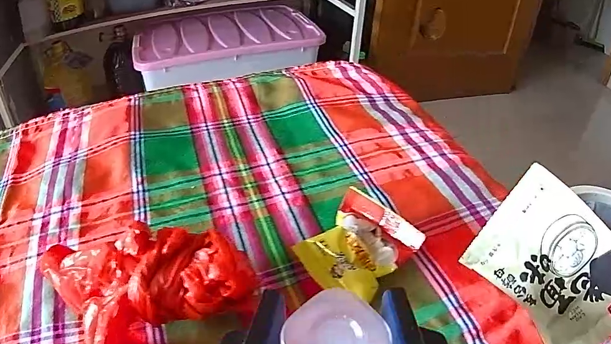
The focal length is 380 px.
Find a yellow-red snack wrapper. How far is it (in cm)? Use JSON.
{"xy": [359, 244], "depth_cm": 20.8}
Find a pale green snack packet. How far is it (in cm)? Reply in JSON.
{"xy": [545, 263], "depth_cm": 14.1}
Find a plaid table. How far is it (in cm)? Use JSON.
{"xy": [25, 207], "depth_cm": 22.3}
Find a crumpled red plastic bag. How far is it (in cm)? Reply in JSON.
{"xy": [149, 280], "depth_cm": 15.5}
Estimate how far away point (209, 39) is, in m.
0.93
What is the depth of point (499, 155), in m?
1.22
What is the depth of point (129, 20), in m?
0.92
